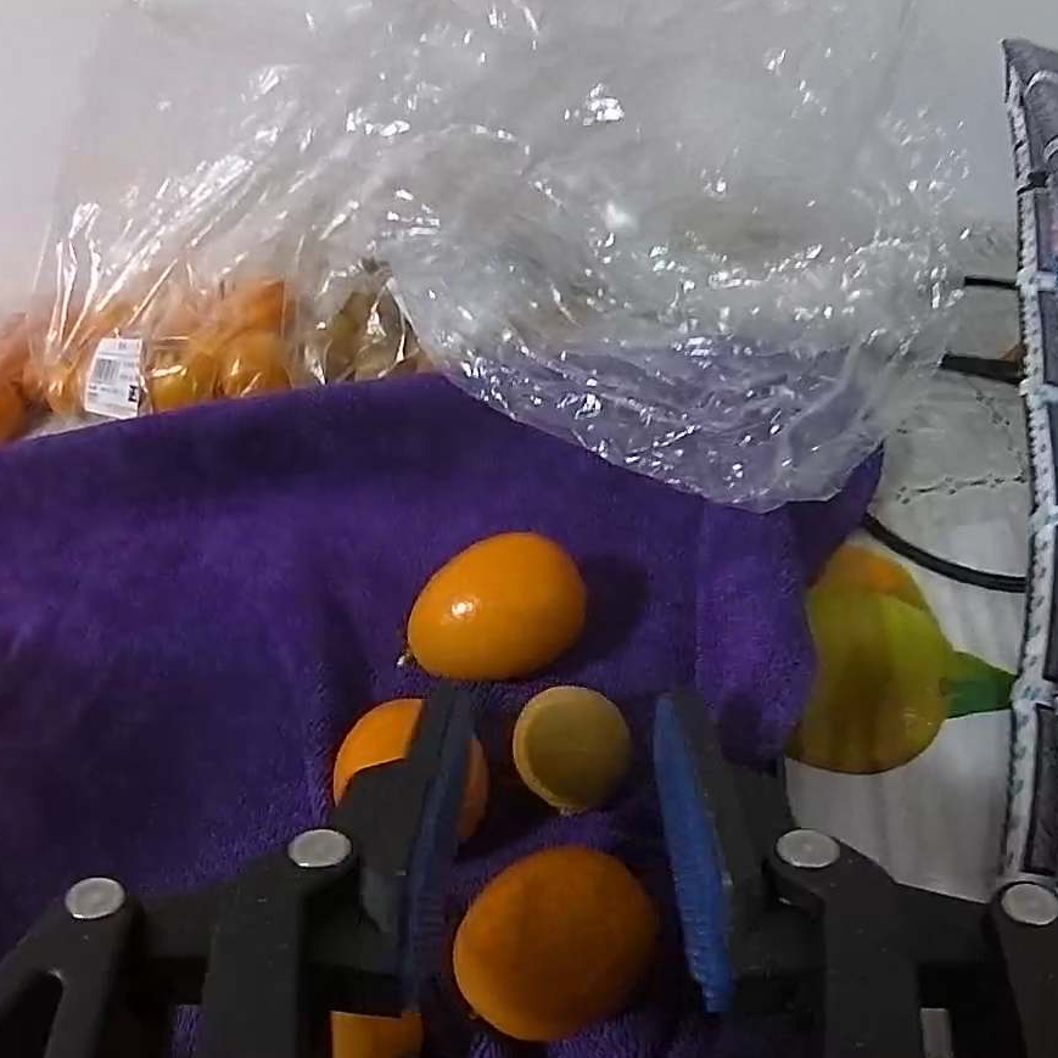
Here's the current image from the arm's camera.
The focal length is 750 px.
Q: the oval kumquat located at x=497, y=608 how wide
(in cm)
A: 3.9 centimeters
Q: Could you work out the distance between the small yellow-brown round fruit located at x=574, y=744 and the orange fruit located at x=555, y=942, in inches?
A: 1.7 inches
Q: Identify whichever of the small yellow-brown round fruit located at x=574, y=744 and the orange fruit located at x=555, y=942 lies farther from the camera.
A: the small yellow-brown round fruit
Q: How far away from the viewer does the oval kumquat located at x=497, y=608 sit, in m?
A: 0.158 meters
